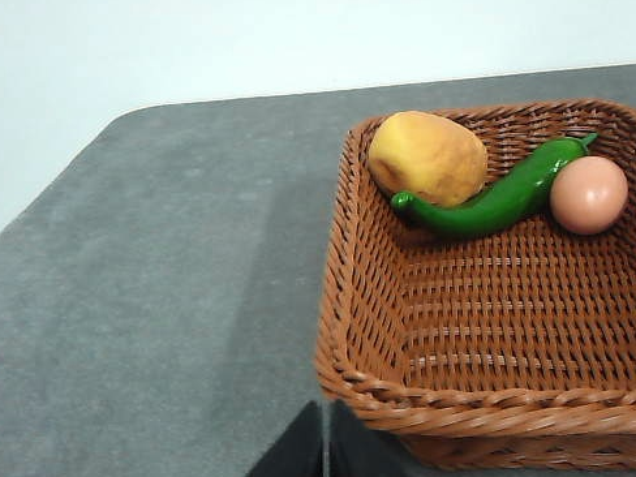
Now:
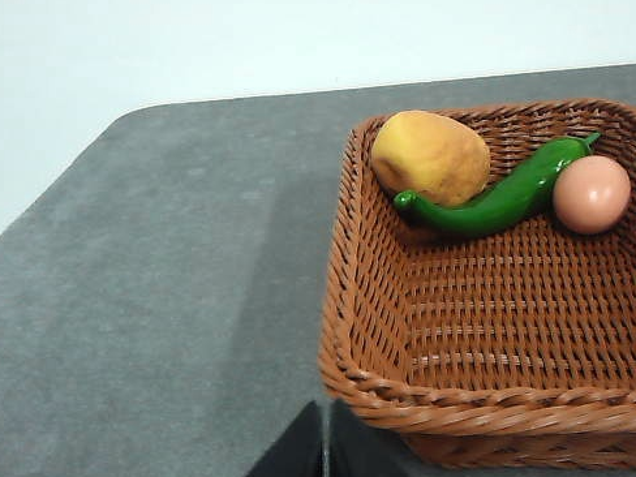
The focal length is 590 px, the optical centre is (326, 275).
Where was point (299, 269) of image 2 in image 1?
[296, 270]
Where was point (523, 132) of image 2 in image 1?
[520, 132]
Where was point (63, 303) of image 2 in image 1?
[60, 304]
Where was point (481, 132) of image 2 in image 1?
[479, 132]
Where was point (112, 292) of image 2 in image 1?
[109, 293]
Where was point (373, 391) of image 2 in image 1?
[369, 393]
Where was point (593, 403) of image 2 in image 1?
[590, 404]
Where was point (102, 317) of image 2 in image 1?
[99, 318]
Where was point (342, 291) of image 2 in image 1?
[338, 292]
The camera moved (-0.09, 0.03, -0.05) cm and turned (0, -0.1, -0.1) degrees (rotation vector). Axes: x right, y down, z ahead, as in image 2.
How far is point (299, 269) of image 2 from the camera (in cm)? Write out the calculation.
In image 1: (296, 270)
Lens distortion: small
Corrected for the turn = (296, 270) rotated by (0, 0.1, 0.1) degrees = (297, 270)
Parallax in x = 297 − 299 = -2 px, too small to triangulate
Depth ≈ 38.7 cm
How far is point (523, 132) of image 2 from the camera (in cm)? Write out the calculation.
In image 1: (520, 132)
Lens distortion: small
Corrected for the turn = (520, 132) rotated by (0, 0.1, 0.1) degrees = (521, 132)
Parallax in x = 521 − 523 = -2 px, too small to triangulate
Depth ≈ 41.7 cm
